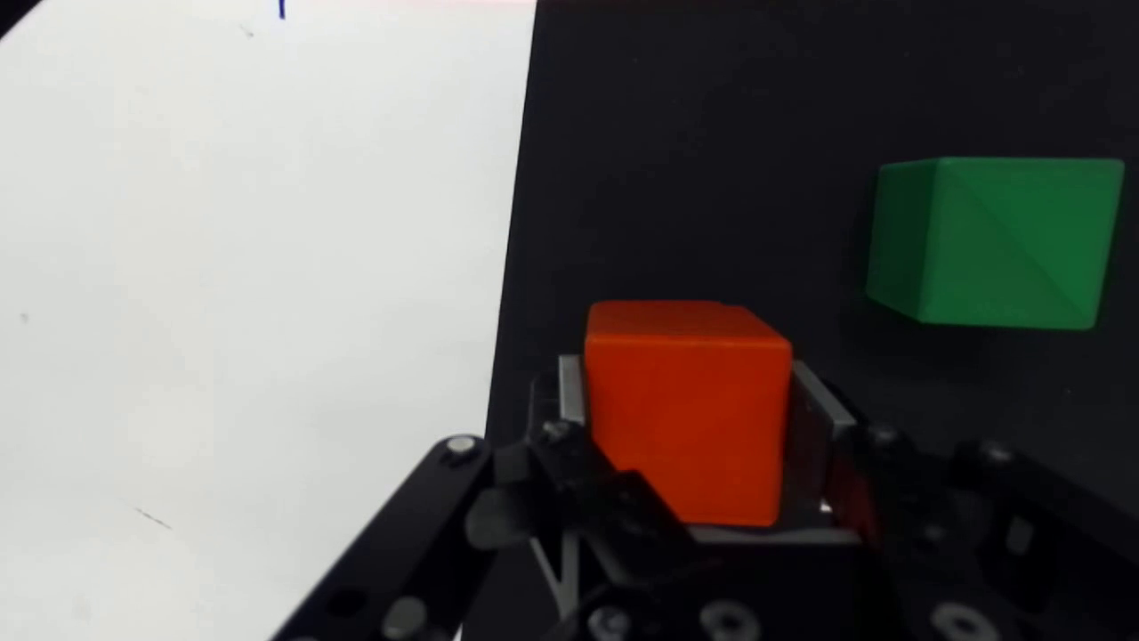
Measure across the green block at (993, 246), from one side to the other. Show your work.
Actual size ≈ 5.0 cm
Opposite edges: (990, 327), (998, 157)
Apparent size = √((998 - 990)² + (327 - 157)²) = 170 px
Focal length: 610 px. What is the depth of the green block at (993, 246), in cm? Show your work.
Distance = focal length × actual size / apparent size = 610 × 5.0 / 170 = 17.9 cm
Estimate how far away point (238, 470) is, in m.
0.293
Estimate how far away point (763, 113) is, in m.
0.229
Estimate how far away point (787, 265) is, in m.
0.239
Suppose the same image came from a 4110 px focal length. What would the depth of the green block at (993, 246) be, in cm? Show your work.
Distance = focal length × actual size / apparent size = 4110 × 5.0 / 170 = 120.9 cm
